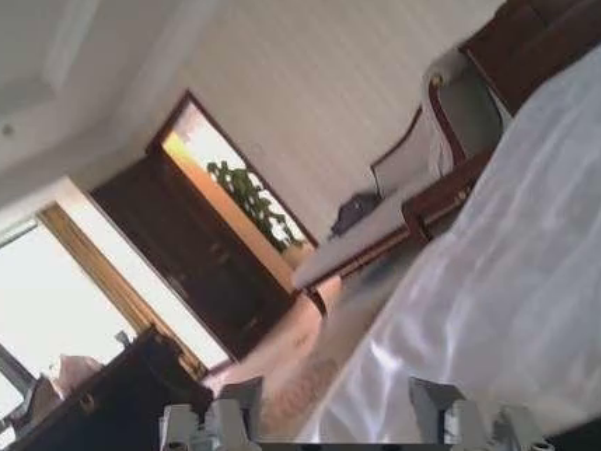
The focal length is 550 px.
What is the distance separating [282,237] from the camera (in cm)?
587.5

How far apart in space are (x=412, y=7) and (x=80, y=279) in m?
3.30

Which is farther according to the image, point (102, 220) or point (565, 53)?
point (102, 220)

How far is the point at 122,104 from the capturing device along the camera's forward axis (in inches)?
192.99

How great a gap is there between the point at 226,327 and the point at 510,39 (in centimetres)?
322.3

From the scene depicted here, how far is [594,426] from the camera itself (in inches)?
12.61

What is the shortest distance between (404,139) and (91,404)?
2.55 m

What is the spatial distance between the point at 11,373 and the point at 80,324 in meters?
0.65

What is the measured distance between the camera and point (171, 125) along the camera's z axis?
4944 millimetres

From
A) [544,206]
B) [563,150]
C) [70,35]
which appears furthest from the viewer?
[70,35]

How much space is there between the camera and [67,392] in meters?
2.96

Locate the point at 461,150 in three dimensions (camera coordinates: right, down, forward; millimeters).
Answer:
(862, -398, 2954)

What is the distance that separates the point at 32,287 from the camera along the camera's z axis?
14.271 feet

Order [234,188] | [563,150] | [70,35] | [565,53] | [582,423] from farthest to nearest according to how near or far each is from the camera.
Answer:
[234,188]
[70,35]
[565,53]
[563,150]
[582,423]

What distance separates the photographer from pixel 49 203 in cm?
469.7

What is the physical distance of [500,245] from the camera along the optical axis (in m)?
0.69

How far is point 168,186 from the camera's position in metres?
5.24

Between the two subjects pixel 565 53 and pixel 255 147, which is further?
pixel 255 147

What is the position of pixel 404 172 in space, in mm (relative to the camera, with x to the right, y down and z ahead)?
(731, -365, 3893)

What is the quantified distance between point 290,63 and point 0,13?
1857 millimetres

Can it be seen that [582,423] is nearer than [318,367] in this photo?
Yes

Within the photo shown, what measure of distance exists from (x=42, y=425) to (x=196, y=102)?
2927 millimetres

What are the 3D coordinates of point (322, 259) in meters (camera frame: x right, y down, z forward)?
(0.159, 0.244, 3.841)
